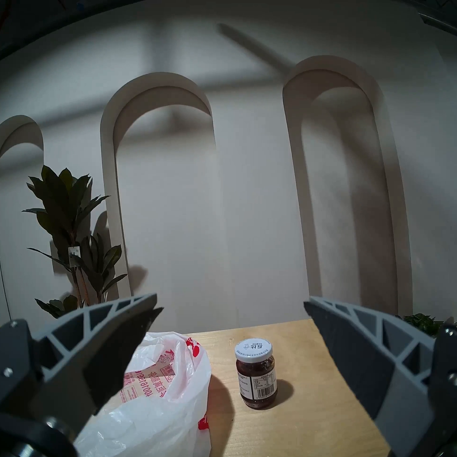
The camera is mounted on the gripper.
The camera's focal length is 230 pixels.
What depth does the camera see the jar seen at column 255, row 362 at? around 0.307 m
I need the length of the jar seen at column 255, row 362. around 0.104 m
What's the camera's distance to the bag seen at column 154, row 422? around 0.214 m
